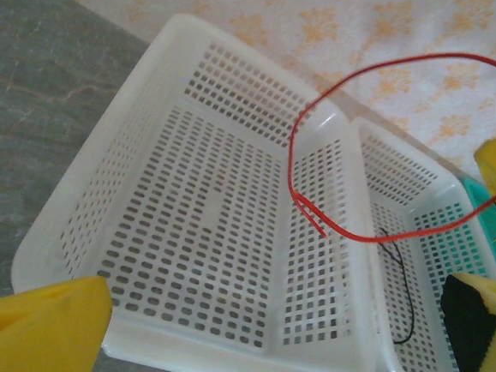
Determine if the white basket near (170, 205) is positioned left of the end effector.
yes
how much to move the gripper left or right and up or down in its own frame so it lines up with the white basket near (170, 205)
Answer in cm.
Shift 11.0 cm left and 11.9 cm down.
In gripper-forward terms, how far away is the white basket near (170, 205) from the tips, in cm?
Estimated 23.1 cm.
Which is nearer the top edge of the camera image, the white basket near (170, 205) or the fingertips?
The white basket near (170, 205) is closer to the top edge than the fingertips.
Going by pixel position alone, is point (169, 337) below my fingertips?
Yes.
